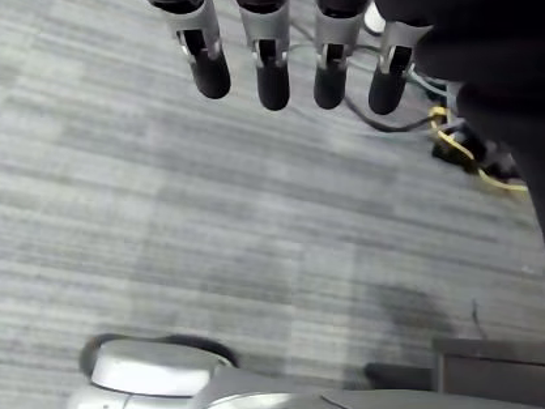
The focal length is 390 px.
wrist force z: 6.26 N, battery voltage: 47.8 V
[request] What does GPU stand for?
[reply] Graphics processing unit
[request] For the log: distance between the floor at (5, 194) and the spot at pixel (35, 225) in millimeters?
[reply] 64
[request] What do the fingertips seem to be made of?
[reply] Black rubber or plastic
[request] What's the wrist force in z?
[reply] The wrist force in z is 6.26 N.
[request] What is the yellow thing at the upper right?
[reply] A cable or cord
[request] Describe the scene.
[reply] Four robotic fingers with black tips hang down from the top of the view over a streaky grey floor. Cables, including a yellow one, lie at the upper right, and smooth white and grey parts show along the bottom edge.
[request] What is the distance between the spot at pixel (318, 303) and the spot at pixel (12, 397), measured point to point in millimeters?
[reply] 432
